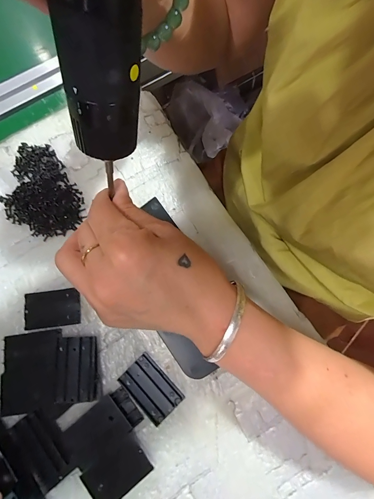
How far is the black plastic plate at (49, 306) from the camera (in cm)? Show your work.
Endpoints: (24, 312), (80, 305)
Actual size ~ 5.6 cm
Apparent size = sqrt((80 - 24)**2 + (312 - 305)**2) = 56 px
Focal length ~ 270 px
Distance from the camera = focal length * actual size / apparent size = 270 * 5.6 / 56 = 27.0 cm
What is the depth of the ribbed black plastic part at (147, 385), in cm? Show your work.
Endpoints: (131, 365), (171, 412)
Actual size ~ 5.7 cm
Apparent size = sqrt((171 - 131)**2 + (412 - 365)**2) = 62 px
Distance from the camera = focal length * actual size / apparent size = 270 * 5.7 / 62 = 24.8 cm
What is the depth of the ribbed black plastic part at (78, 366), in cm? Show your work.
Endpoints: (76, 336), (76, 403)
Actual size ~ 6.2 cm
Apparent size = 403 - 336 = 67 px
Distance from the camera = focal length * actual size / apparent size = 270 * 6.2 / 67 = 25.0 cm
